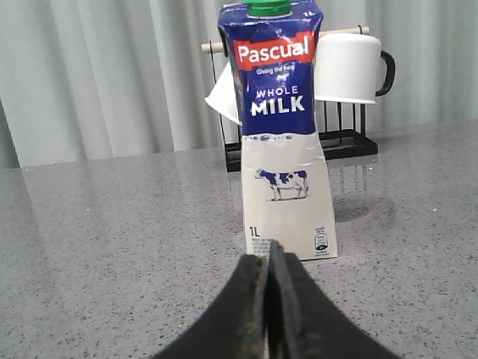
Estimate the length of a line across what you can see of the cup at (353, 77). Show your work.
Actual size ≈ 8.6 cm
Edges: (352, 103), (357, 34)
Apparent size = √((357 - 352)² + (103 - 34)²) = 69 px
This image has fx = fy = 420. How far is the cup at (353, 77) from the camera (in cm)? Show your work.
Depth = focal length · actual size / apparent size = 420 · 8.6 / 69 = 52.3 cm
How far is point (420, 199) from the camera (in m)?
0.44
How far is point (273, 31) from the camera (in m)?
0.28
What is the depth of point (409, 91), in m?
0.77
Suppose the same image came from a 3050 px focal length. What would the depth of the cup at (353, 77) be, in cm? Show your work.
Depth = focal length · actual size / apparent size = 3050 · 8.6 / 69 = 380.1 cm
